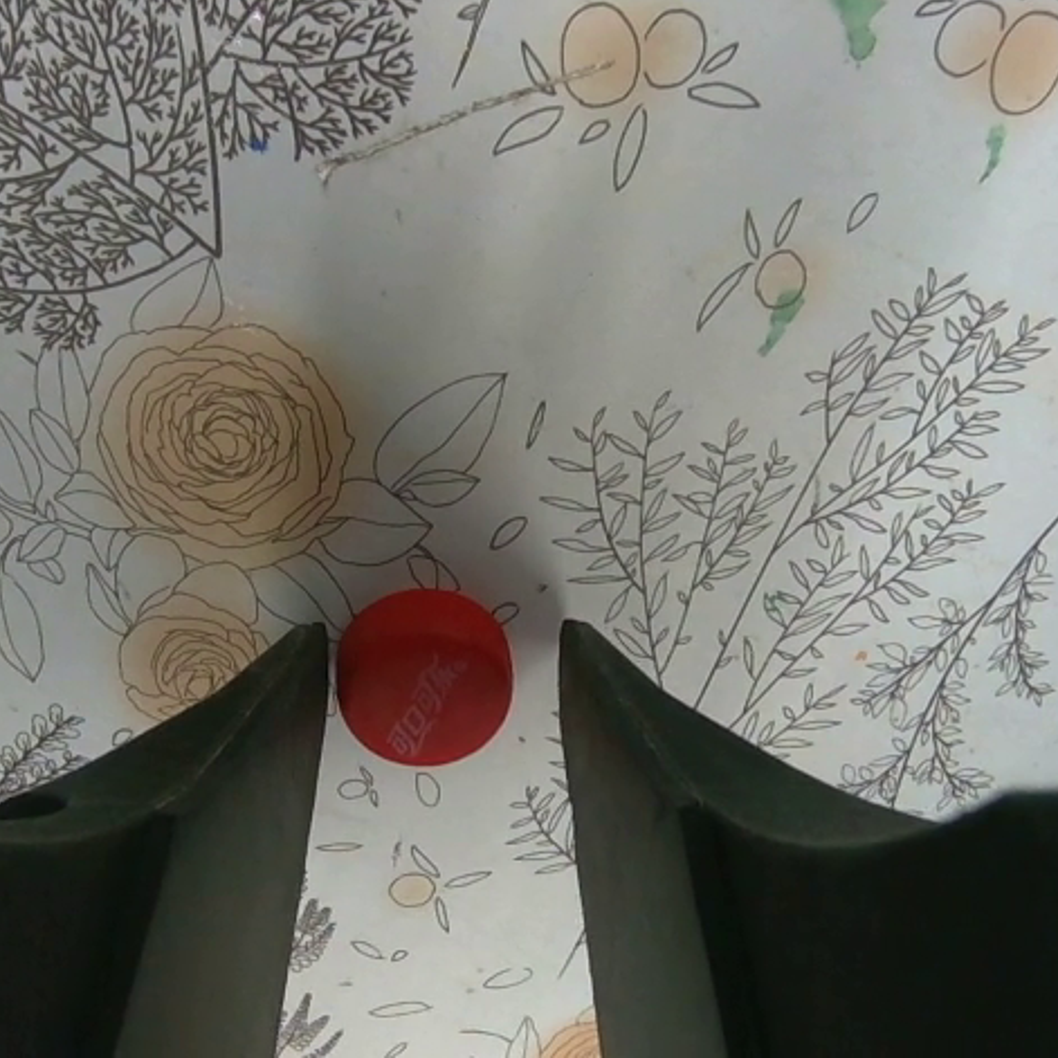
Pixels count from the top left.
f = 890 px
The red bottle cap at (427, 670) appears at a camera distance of 142 millimeters.
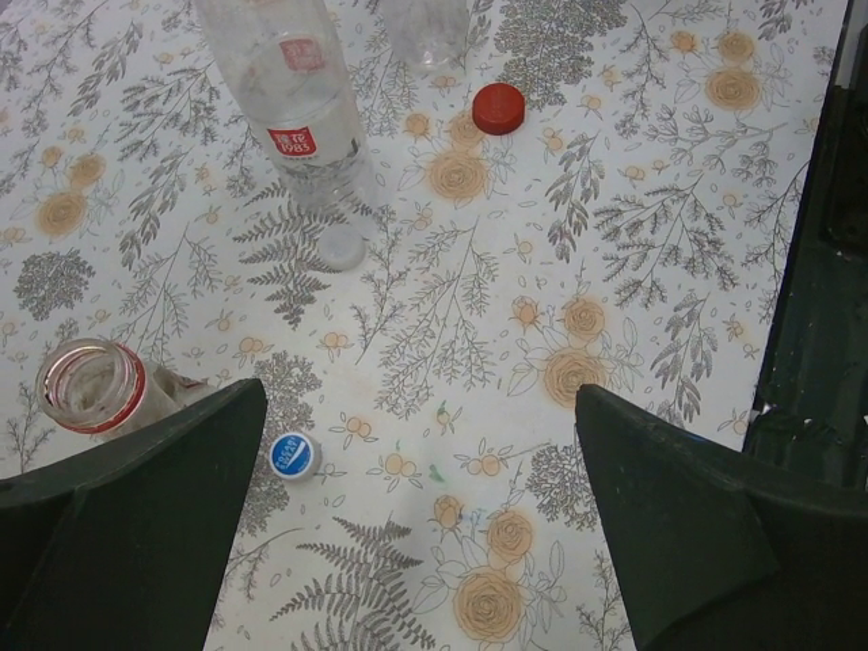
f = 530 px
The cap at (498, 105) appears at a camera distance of 400 millimeters.
